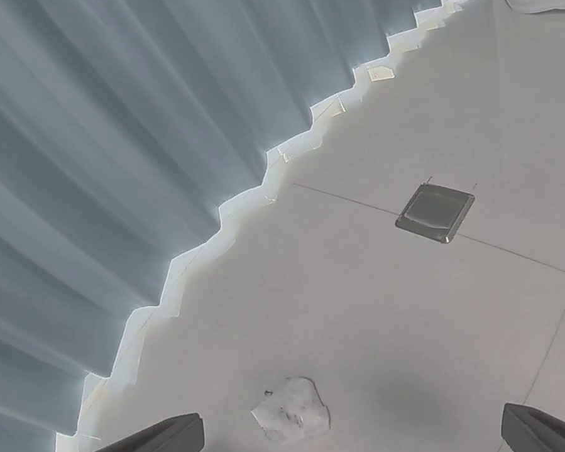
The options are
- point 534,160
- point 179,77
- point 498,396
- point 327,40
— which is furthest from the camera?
point 327,40

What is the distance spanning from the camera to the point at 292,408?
0.422 m

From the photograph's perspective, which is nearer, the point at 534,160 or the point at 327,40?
the point at 534,160

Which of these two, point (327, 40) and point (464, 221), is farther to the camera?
point (327, 40)

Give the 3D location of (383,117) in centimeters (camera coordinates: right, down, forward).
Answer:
(26.1, -29.7, 83.0)

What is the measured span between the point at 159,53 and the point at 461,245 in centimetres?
66.0

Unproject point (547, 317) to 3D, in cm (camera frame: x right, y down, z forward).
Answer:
(35.8, 12.1, 33.6)

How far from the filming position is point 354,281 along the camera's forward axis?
56.1 centimetres

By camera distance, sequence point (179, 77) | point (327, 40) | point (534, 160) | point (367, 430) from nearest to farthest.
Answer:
point (367, 430), point (534, 160), point (179, 77), point (327, 40)

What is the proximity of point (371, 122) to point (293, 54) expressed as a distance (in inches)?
10.67

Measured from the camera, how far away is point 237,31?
2.260 ft

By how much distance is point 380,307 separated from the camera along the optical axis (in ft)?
1.649

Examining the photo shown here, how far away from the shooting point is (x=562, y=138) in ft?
1.594

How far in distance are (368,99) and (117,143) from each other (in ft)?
2.262

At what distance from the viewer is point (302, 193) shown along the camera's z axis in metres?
0.797

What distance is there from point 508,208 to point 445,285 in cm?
18.5

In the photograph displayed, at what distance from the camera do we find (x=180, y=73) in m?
0.633

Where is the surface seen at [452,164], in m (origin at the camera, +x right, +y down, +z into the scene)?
(0.342, -0.134, 0.600)

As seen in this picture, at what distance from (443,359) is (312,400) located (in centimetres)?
20.2

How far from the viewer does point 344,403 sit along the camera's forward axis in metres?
0.434

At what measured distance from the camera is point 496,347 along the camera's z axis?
358 mm

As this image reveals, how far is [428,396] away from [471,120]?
0.604 meters
